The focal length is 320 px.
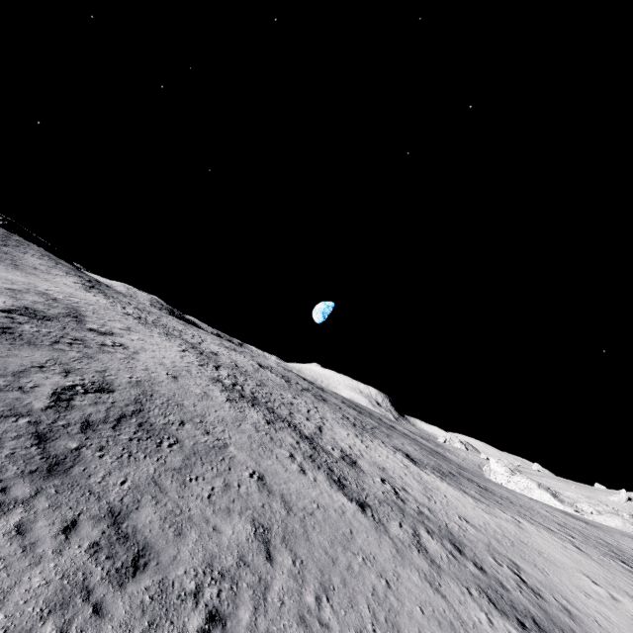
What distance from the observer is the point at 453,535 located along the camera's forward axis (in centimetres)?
1888

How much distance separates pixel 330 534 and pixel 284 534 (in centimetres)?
251

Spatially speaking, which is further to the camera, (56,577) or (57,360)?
(57,360)

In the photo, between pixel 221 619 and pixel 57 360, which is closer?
pixel 221 619

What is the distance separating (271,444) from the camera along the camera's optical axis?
20.1 meters

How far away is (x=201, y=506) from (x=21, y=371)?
34.4ft

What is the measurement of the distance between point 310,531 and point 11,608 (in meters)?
9.36

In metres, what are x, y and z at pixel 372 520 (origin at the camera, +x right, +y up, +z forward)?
(2.86, -10.47, 16.22)

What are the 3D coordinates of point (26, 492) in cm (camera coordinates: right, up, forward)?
(-777, -470, 848)

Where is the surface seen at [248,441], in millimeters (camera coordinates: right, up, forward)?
(-4030, -7443, 18828)

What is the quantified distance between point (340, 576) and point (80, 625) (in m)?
7.95

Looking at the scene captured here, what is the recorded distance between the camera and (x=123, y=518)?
9156 mm

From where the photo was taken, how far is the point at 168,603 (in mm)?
7469

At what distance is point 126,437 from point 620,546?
48.2 m

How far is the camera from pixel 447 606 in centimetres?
1217

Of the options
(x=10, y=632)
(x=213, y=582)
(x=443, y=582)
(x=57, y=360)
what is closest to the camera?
(x=10, y=632)

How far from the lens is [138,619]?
6.85m

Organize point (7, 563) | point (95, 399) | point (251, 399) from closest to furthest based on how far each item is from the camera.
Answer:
point (7, 563), point (95, 399), point (251, 399)

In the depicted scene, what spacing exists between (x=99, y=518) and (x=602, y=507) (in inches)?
3447

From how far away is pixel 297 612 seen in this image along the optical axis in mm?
8898

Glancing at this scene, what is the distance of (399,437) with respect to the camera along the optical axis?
181 ft

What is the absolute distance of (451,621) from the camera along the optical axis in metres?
11.5
